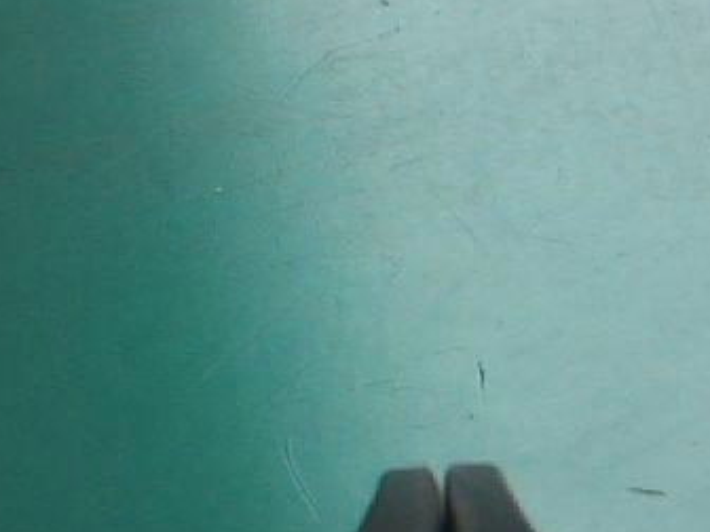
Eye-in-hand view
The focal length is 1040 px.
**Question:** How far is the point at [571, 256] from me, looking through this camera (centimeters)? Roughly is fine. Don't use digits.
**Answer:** twenty-nine centimetres

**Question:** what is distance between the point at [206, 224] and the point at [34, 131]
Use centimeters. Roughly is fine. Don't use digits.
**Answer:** seven centimetres

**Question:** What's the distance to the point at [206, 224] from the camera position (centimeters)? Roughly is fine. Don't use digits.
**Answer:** thirty centimetres

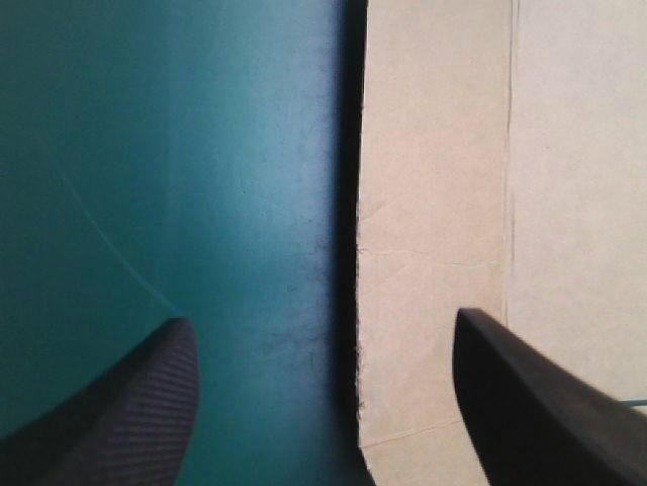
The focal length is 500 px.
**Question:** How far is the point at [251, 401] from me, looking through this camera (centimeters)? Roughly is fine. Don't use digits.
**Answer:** twenty-seven centimetres

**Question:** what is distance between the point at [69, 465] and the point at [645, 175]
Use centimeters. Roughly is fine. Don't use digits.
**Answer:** thirty-five centimetres

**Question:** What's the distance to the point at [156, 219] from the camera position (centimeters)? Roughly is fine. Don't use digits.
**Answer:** twenty-six centimetres

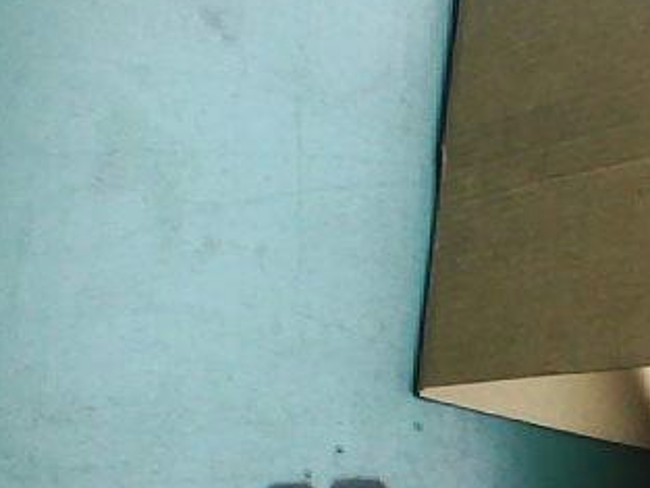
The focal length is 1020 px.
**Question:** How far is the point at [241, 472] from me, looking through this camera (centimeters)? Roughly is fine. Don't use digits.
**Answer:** thirty-two centimetres

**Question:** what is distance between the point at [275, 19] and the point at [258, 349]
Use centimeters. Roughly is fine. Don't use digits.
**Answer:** twelve centimetres

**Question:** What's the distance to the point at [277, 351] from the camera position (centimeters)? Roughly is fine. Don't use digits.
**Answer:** thirty-three centimetres

